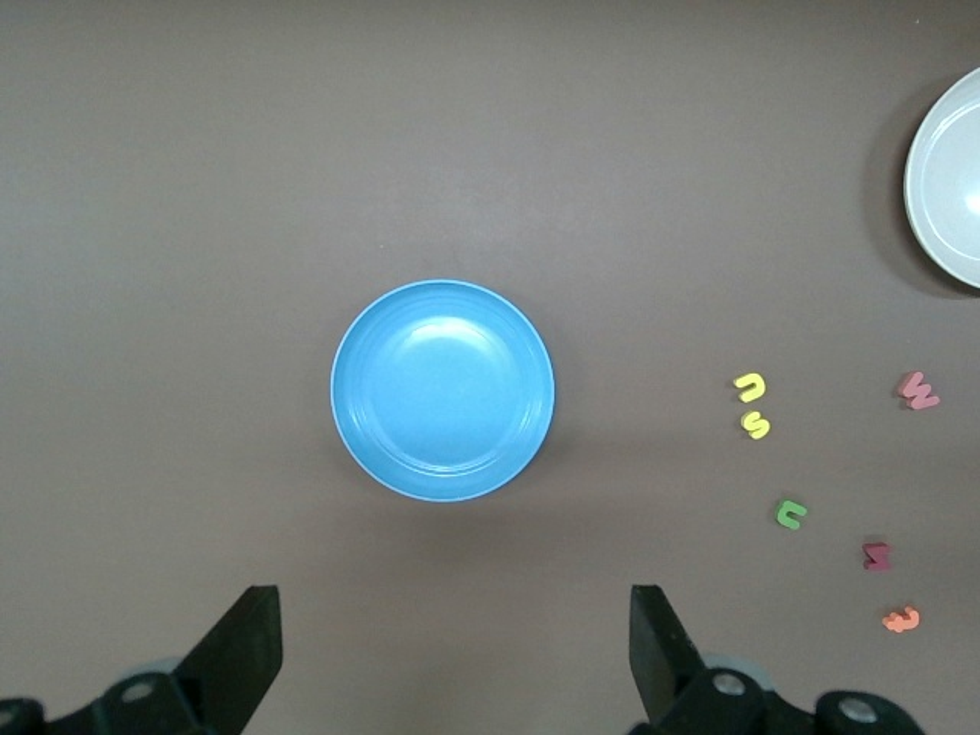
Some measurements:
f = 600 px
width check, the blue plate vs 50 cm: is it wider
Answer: no
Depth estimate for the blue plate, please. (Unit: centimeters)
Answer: ~54.2 cm
